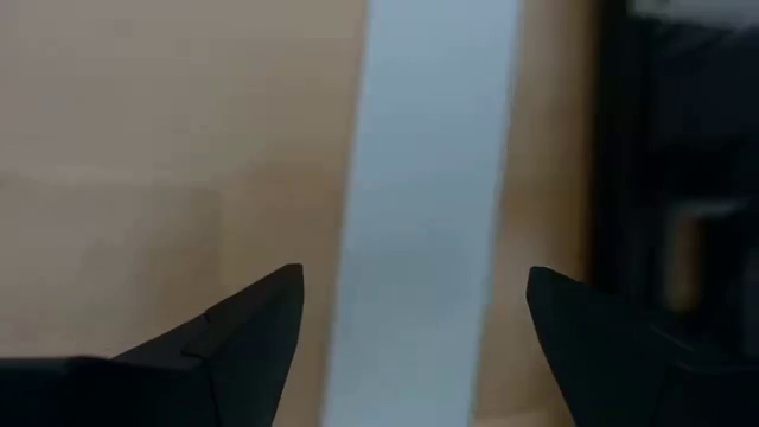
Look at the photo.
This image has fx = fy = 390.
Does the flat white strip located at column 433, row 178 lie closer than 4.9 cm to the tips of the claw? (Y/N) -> Y.
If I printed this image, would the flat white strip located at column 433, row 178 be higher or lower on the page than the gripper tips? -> Higher.
